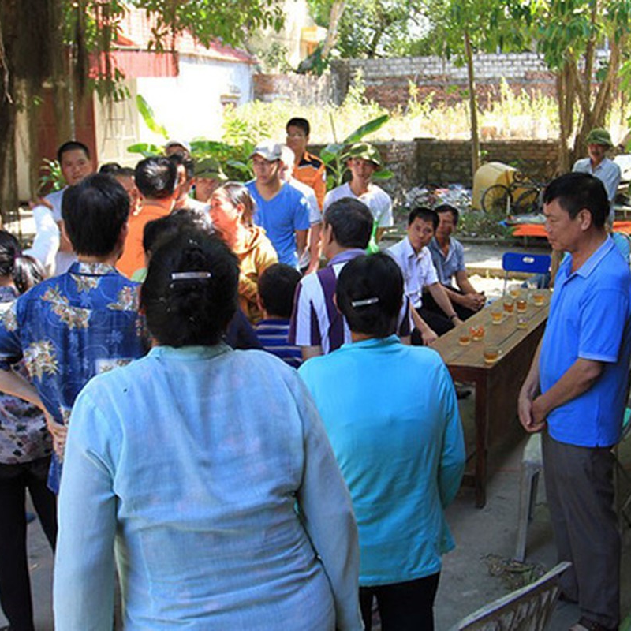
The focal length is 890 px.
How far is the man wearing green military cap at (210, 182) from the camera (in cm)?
656.6
